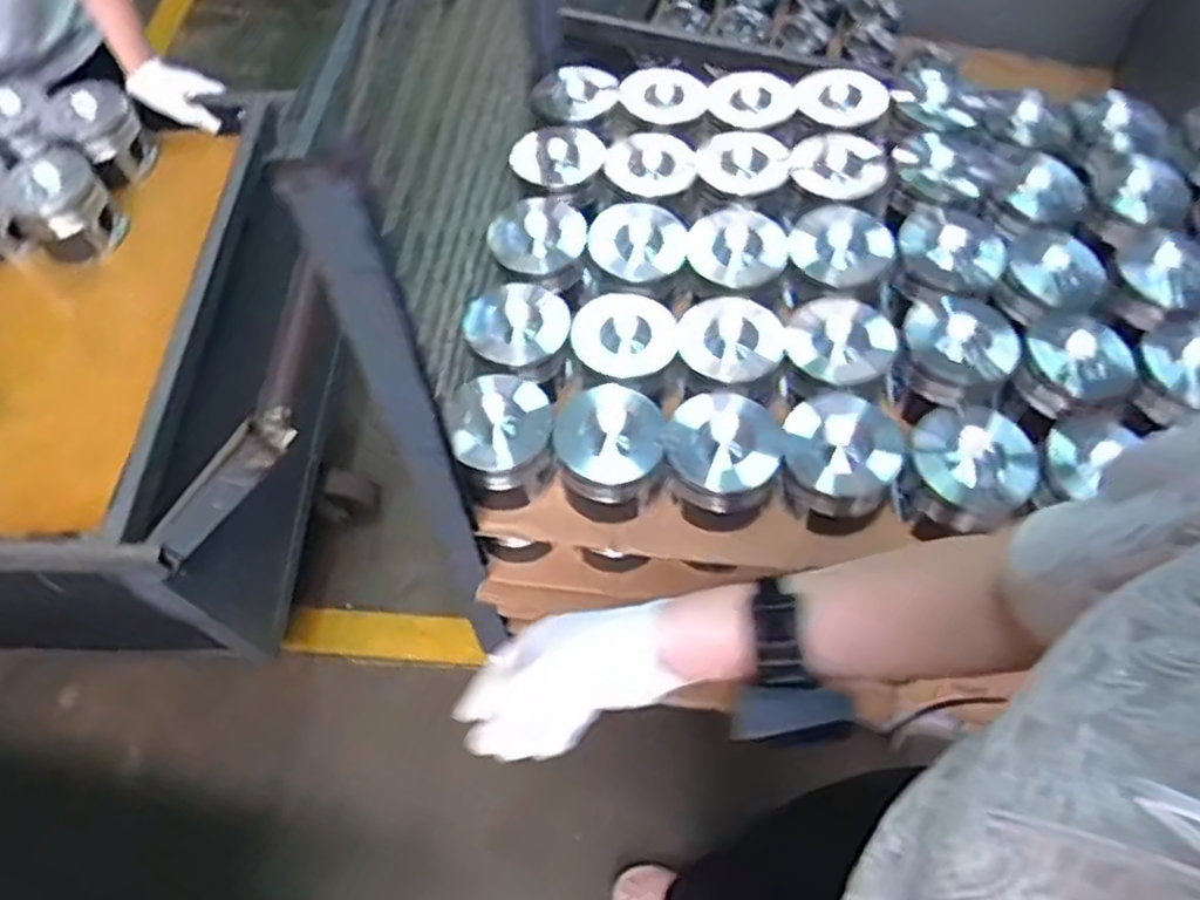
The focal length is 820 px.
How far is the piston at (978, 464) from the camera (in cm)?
81.5
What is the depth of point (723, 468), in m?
0.80
